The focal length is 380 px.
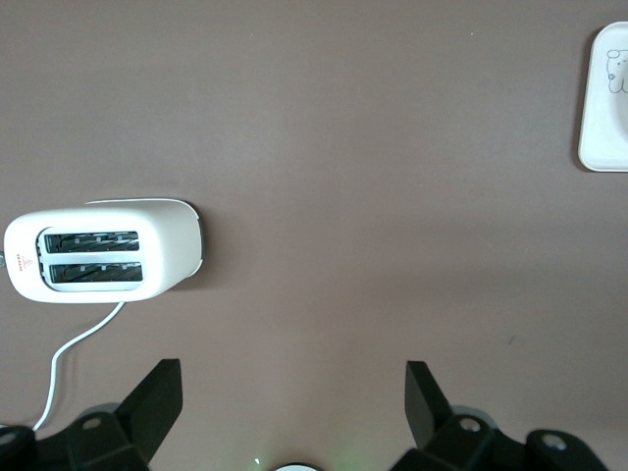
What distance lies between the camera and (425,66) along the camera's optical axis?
59.4cm

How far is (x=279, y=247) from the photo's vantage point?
2.136ft

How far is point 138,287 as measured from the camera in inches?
19.98

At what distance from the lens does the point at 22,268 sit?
1.664ft

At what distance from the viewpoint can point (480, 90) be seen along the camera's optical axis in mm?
597

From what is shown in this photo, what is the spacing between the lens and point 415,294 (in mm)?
656

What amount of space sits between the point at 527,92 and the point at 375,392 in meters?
0.57

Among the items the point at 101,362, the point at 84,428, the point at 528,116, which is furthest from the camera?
the point at 101,362

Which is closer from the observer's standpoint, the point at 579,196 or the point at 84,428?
the point at 84,428

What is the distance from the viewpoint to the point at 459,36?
0.58 m

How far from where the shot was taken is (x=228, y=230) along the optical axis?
649mm

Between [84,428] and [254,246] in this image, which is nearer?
[84,428]

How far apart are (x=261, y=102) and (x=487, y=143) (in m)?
0.37

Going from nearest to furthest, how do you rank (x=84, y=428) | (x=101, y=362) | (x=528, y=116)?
1. (x=84, y=428)
2. (x=528, y=116)
3. (x=101, y=362)

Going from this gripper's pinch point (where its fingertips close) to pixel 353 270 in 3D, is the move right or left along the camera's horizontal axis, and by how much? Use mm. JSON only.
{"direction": "right", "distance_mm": 73}

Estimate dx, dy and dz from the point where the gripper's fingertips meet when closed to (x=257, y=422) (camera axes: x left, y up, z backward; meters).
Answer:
(0.101, -0.279, -0.543)

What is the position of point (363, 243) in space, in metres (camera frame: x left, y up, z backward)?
(-0.079, -0.007, -0.644)

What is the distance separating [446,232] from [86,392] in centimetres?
72.1

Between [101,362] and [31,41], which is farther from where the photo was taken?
[101,362]

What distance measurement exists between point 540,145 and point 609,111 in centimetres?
11.0

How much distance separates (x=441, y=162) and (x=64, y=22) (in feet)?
2.11

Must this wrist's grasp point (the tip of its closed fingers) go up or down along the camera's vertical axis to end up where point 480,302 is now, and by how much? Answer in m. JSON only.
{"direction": "down", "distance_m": 0.047}

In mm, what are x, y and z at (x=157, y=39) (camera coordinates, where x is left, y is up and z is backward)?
(254, 319, -601)

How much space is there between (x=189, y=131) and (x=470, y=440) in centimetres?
62.5

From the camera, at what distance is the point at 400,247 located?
25.33 inches

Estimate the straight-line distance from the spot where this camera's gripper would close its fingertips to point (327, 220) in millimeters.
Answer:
486

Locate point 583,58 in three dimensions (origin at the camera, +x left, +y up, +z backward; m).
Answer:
(-0.412, 0.281, -0.583)
